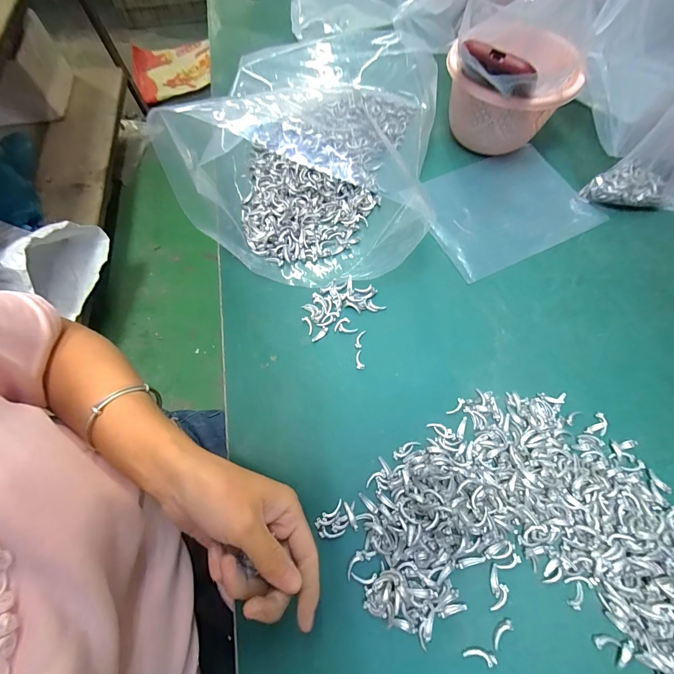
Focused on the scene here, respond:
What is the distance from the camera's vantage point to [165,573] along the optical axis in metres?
0.26

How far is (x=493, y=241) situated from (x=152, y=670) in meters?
0.49

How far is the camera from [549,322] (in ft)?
1.13

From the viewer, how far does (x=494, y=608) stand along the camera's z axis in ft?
0.80

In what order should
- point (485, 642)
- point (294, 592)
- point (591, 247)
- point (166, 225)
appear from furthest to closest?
1. point (166, 225)
2. point (591, 247)
3. point (485, 642)
4. point (294, 592)

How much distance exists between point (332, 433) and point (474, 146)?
1.315 feet

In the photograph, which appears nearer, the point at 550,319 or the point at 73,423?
the point at 73,423

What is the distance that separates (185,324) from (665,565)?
121.2cm

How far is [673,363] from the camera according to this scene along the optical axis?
1.069ft

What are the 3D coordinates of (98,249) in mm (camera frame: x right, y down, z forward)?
(-724, -266, 1011)

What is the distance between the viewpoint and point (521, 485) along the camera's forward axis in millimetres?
272

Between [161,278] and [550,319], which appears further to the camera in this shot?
[161,278]

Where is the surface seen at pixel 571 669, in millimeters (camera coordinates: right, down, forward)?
(165, 234, 234)

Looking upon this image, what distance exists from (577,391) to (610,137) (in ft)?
0.97

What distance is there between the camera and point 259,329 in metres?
0.34

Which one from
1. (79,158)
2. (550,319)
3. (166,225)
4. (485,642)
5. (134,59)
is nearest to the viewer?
(485,642)

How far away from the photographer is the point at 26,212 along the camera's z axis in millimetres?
1048

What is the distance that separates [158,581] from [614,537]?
0.35 meters

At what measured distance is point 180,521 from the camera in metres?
0.23

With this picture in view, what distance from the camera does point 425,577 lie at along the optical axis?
0.25 meters

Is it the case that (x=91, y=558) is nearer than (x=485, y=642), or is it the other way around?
(x=91, y=558)

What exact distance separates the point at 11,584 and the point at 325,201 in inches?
15.56

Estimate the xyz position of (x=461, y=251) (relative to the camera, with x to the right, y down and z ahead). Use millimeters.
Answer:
(142, -97, 377)
